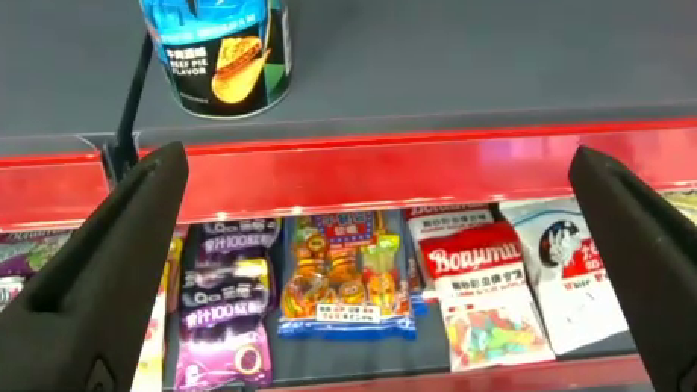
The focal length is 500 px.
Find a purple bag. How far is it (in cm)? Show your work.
Pixel: (229, 286)
Opposite edges: (182, 305), (265, 310)
Apparent span = sqrt((265 - 182)^2 + (310 - 305)^2) = 83 px
Real span ≈ 10.1 cm
Depth = focal length * real span / apparent span = 500 * 10.1 / 83 = 60.8 cm
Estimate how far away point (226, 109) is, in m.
0.238
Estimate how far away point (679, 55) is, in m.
0.280
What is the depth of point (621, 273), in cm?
10.6
